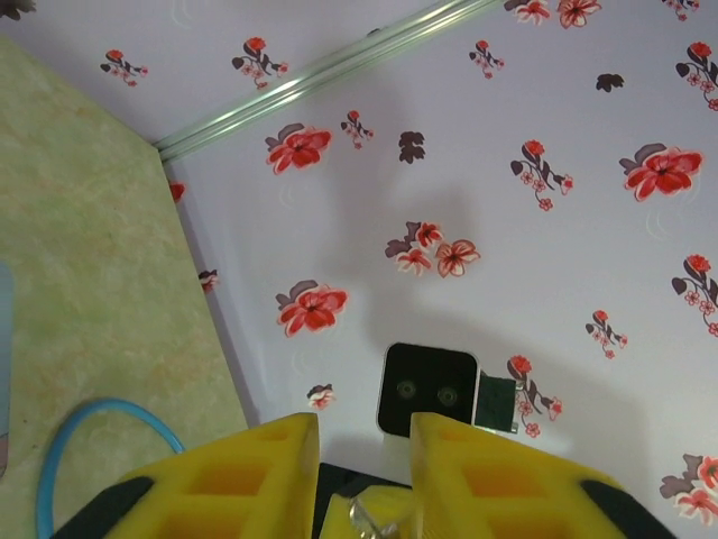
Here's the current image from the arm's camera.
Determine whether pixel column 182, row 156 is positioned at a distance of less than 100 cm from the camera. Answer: Yes.
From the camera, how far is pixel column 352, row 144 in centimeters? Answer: Approximately 75.0 cm.
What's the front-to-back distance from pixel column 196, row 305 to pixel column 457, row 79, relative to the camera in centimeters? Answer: Approximately 10.6 cm.
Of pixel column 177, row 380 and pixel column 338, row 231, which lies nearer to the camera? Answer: Pixel column 177, row 380.
